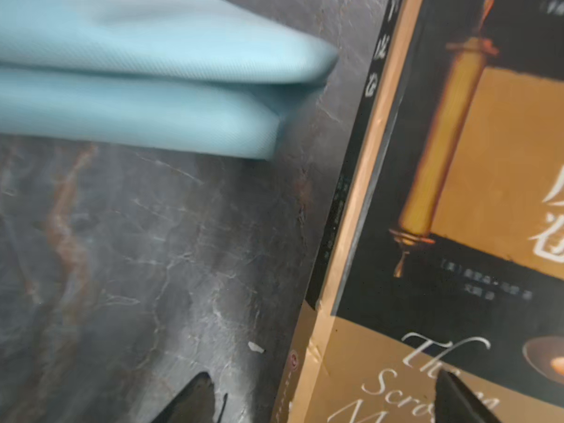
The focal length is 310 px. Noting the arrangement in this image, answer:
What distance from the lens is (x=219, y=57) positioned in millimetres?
108

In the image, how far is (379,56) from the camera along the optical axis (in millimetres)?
103

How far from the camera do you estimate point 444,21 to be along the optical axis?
0.092 m

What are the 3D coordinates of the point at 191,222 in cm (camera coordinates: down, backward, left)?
(0.5, -15.4, 4.0)

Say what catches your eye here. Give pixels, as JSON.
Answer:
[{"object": "umbrella", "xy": [100, 82]}]

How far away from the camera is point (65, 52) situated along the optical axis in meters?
0.084

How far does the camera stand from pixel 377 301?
11.1cm

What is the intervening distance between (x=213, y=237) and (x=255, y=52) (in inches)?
3.19

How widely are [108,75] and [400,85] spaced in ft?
0.316

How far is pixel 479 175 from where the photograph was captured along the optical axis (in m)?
0.095

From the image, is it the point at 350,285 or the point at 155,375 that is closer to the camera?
the point at 350,285

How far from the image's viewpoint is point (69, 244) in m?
0.131

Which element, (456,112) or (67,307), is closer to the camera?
(456,112)

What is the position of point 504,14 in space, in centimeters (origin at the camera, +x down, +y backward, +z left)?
(-5.7, -8.7, -6.9)

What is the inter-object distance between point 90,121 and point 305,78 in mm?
81

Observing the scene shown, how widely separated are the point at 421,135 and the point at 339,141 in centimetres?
11.7

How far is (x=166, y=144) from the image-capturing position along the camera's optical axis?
13.6 centimetres

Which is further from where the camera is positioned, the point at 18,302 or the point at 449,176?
the point at 18,302
